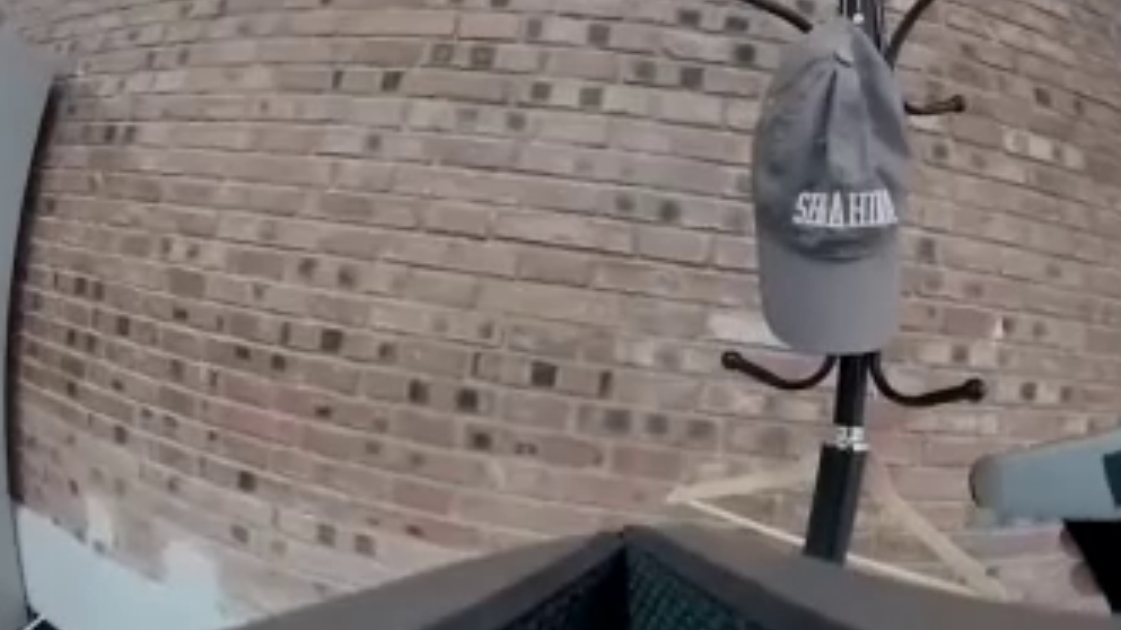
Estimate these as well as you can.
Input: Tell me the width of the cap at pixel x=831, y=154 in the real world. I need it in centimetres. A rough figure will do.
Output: About 13 cm across.
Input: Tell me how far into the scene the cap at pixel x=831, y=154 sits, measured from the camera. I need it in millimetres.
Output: Approximately 382 mm.
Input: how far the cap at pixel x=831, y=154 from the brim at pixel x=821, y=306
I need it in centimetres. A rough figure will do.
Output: Best guess: 13 cm.
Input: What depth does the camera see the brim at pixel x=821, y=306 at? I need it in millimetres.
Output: 417 mm from the camera.
